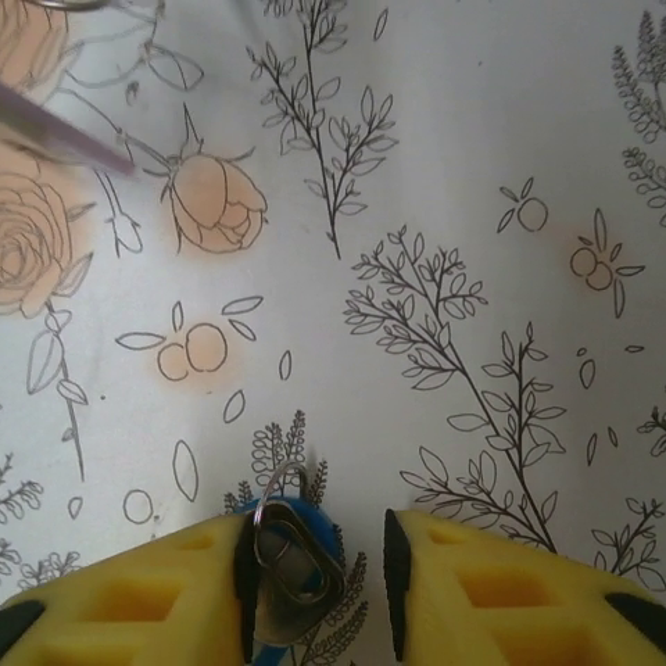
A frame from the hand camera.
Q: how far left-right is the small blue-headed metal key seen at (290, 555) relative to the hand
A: left by 0.6 centimetres
